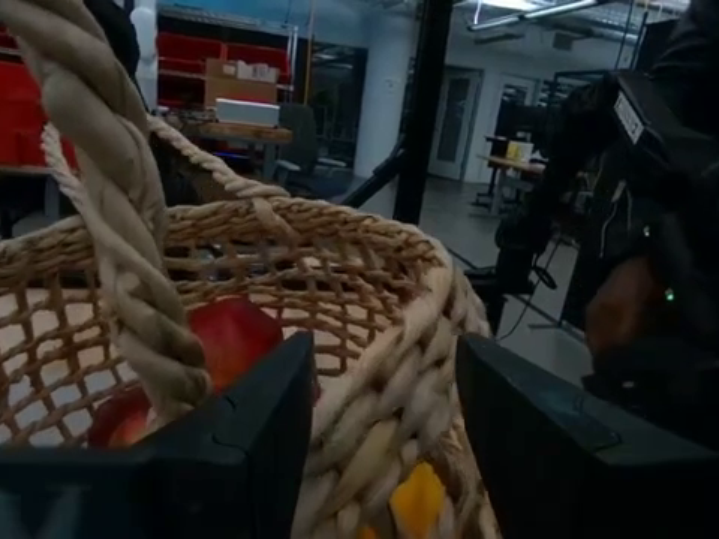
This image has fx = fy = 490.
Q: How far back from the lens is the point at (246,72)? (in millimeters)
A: About 2977 millimeters from the camera.
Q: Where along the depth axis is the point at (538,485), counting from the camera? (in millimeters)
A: Its depth is about 72 millimeters.
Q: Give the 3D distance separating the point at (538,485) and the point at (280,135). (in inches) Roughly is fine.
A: My estimate is 95 inches.
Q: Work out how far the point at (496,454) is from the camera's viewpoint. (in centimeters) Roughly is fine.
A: Estimated at 9 centimeters.
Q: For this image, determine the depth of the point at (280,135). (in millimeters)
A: 2350 millimeters.
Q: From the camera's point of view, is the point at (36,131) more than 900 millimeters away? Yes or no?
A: Yes
